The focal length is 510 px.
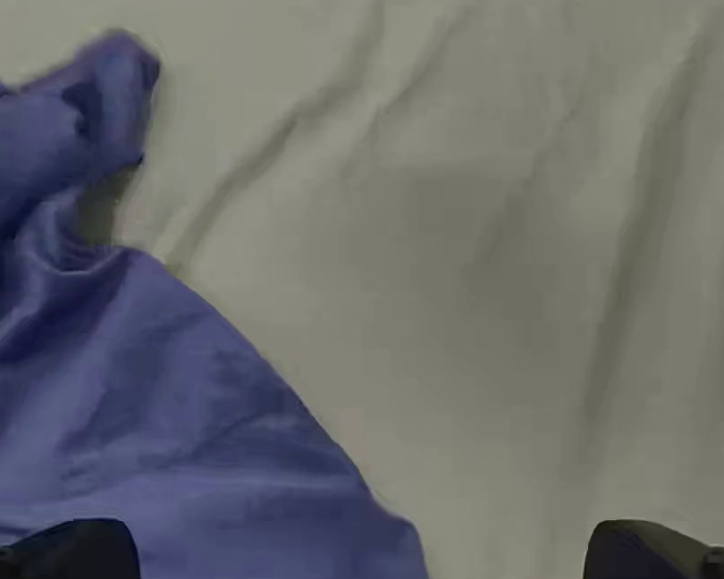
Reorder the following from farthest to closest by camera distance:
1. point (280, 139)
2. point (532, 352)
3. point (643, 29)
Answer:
point (643, 29)
point (280, 139)
point (532, 352)

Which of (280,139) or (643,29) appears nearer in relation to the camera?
(280,139)

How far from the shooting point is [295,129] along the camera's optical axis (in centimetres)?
23.0

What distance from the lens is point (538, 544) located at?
0.149 metres

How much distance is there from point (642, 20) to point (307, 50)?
9.55 inches

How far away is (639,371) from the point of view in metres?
0.177

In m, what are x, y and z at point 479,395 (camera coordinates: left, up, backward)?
(-0.041, -0.037, -0.173)

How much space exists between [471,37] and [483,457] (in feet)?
0.764

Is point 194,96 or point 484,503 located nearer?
point 484,503

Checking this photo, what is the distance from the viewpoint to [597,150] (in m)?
0.230

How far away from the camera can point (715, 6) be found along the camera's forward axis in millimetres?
326

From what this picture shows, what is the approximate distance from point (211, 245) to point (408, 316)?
84 millimetres

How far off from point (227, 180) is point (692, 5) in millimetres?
397

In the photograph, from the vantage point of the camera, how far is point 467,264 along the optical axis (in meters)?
0.197

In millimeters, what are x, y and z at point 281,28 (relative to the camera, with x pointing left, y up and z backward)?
(47, 153, -271)

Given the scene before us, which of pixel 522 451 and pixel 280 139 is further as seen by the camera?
pixel 280 139

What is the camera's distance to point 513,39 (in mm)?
271

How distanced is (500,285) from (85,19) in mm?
320

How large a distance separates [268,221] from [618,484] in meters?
0.169

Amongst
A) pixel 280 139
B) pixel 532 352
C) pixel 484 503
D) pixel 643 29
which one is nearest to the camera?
pixel 484 503

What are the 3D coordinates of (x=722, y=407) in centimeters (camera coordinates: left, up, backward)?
(-14.7, -4.8, -17.0)

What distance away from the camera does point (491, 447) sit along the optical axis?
16.4 centimetres

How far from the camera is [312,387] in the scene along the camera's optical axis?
0.568 ft
